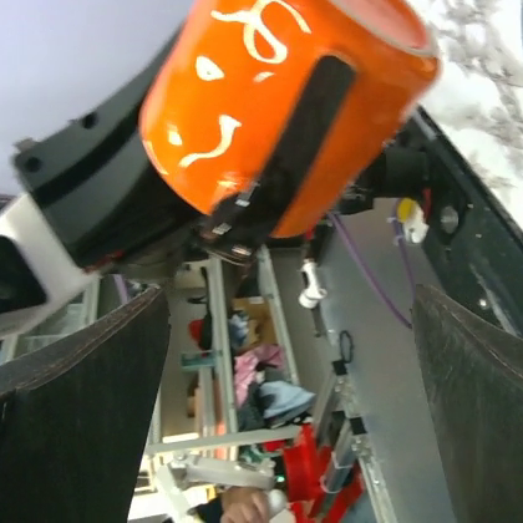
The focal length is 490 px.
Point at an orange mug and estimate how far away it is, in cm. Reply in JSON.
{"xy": [301, 61], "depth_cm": 14.0}
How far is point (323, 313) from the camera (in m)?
1.060
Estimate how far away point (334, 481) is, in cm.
96.2
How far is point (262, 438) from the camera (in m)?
2.032
